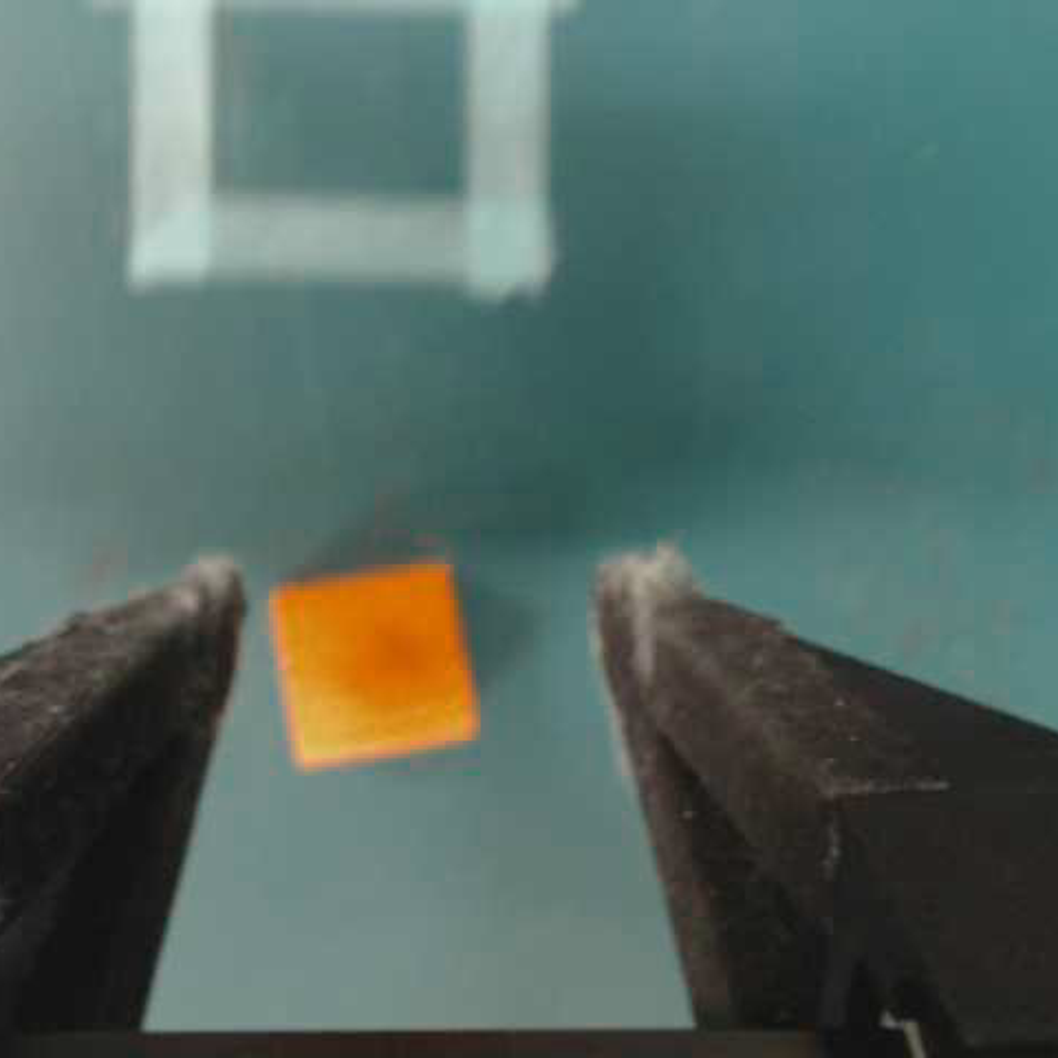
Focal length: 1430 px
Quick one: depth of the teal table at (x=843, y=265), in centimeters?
about 23.8 centimeters
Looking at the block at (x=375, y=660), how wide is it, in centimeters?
about 2.7 centimeters
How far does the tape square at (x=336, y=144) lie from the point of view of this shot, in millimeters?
about 234 millimeters
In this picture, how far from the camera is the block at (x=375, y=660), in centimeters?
about 20.6 centimeters
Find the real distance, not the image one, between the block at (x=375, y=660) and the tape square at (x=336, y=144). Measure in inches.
about 3.4 inches
